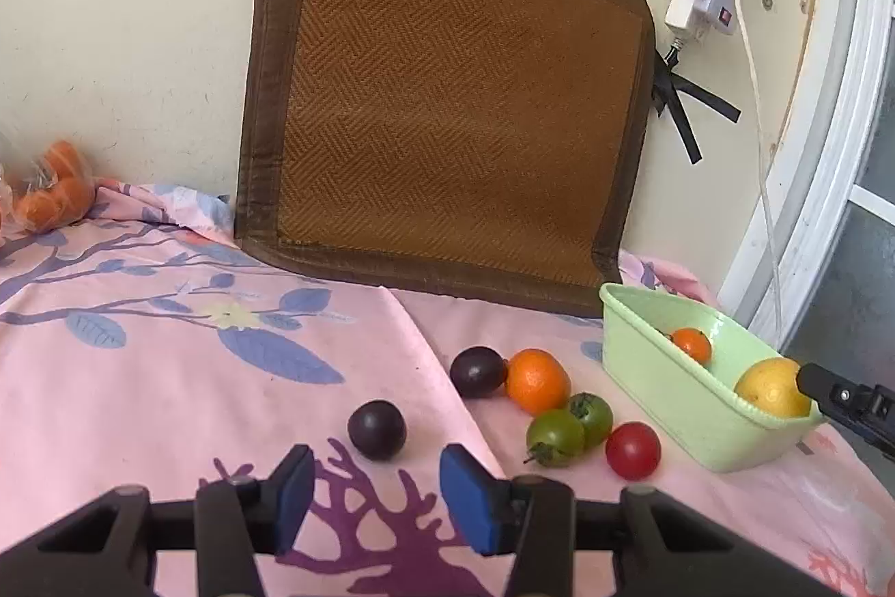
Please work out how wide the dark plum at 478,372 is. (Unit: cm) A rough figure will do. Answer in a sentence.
Width-wise, the dark plum at 478,372 comes in at 3 centimeters.
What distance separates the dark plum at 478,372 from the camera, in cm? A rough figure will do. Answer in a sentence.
Seen from the camera, the dark plum at 478,372 lies at a depth of 26 centimeters.
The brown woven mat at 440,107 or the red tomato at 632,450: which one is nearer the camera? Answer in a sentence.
Looking at the brown woven mat at 440,107 and the red tomato at 632,450, the camera sits closer to the red tomato.
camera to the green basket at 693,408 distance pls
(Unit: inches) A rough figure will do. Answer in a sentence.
Seen from the camera, the green basket at 693,408 lies at a depth of 10 inches.
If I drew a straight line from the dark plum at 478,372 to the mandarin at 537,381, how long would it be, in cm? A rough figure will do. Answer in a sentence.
The mandarin at 537,381 lies at a distance from the dark plum at 478,372 of about 3 centimeters.
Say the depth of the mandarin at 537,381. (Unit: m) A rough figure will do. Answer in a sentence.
In camera coordinates, the mandarin at 537,381 has a depth of 0.25 meters.
